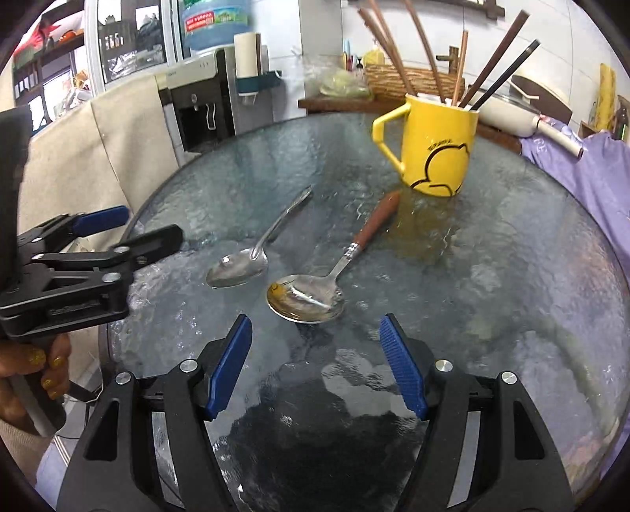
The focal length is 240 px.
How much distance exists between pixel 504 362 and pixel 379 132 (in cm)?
24.2

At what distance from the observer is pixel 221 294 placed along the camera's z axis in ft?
0.550

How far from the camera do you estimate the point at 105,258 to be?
0.081 metres

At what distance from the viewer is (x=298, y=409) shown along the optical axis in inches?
4.32

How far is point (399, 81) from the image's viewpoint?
0.605 m

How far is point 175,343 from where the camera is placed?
13.8cm

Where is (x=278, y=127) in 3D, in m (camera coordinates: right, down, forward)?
(-0.078, -0.280, 0.479)

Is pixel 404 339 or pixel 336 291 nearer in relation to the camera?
pixel 404 339

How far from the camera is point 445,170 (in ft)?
0.735

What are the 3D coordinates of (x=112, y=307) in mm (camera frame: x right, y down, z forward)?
(-86, 23, 75)

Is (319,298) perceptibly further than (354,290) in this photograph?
No

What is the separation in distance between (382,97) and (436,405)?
0.912m

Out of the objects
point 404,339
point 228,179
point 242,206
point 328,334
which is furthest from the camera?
point 228,179

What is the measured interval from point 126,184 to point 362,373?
3.420ft

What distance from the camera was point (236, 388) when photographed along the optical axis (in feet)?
0.388

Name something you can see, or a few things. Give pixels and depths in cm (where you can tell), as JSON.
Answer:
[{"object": "yellow mug", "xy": [435, 148], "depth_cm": 21.1}, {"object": "all-metal spoon", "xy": [252, 256], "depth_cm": 19.0}, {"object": "brown handle", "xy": [377, 220], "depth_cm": 20.3}, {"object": "round glass table", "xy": [512, 276]}]

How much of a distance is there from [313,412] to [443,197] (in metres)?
0.253

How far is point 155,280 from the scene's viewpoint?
7.07 inches
